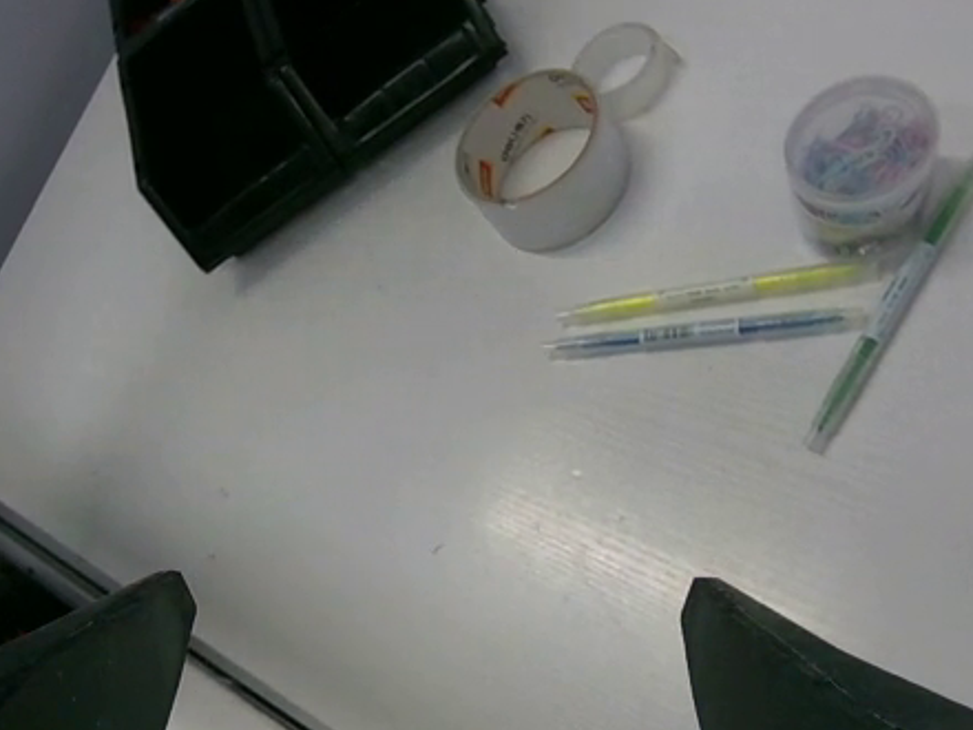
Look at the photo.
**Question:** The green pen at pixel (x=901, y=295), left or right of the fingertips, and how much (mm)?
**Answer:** right 190

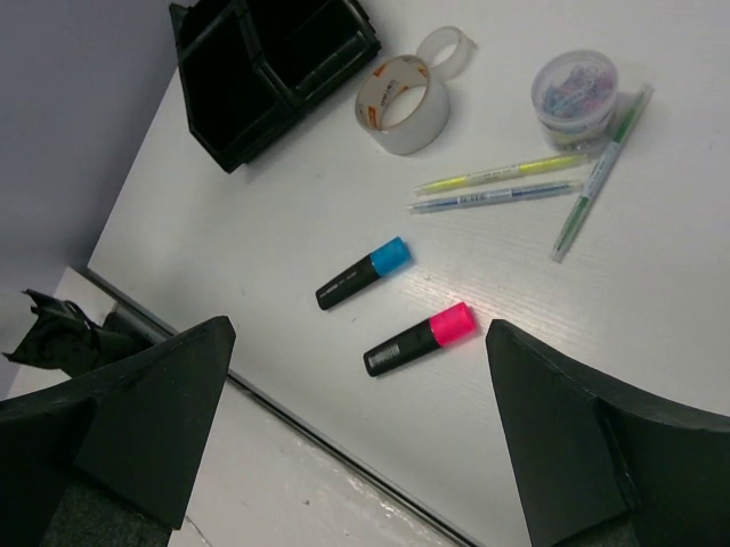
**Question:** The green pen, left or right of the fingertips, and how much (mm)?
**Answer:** right 177

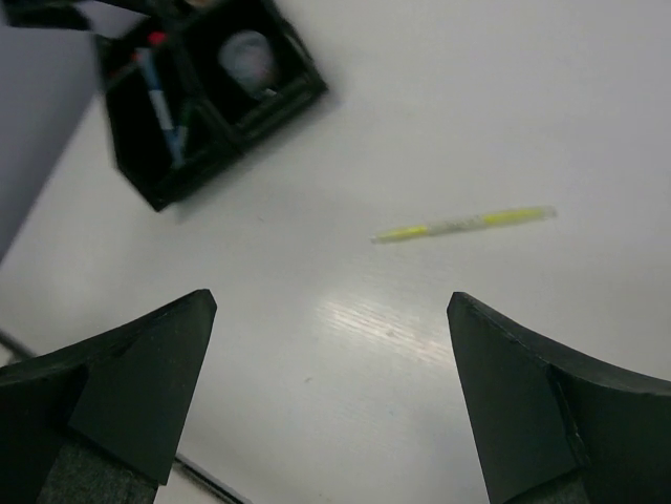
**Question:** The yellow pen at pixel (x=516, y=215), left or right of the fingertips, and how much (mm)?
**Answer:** right 144

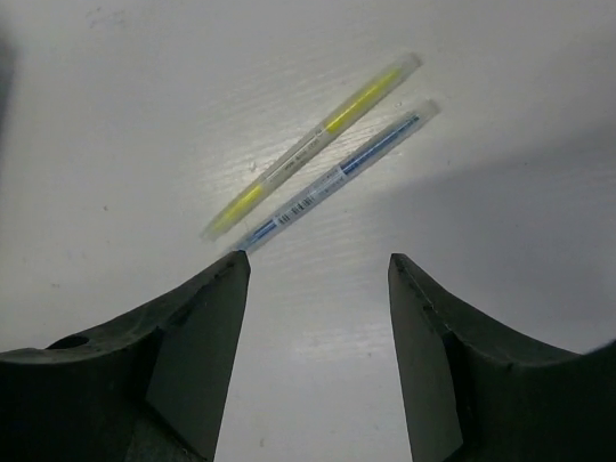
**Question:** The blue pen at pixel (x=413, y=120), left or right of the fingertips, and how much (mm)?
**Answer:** right 43

